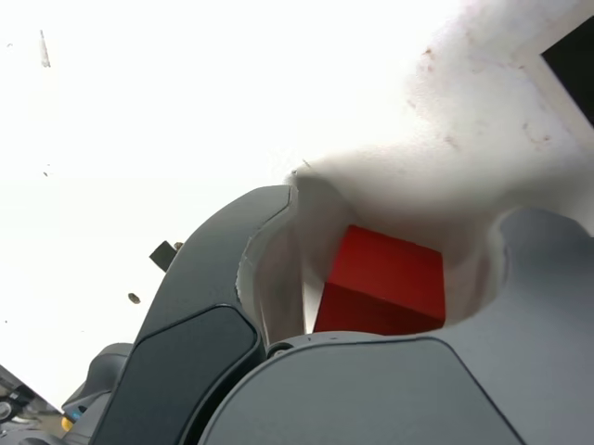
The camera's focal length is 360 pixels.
the spot at pixel (30, 328) observed depth (mm) = 292
range to the spot at pixel (279, 83) (mm) = 134
depth to the spot at pixel (471, 19) (mm) = 107
the spot at pixel (46, 88) observed depth (mm) = 168
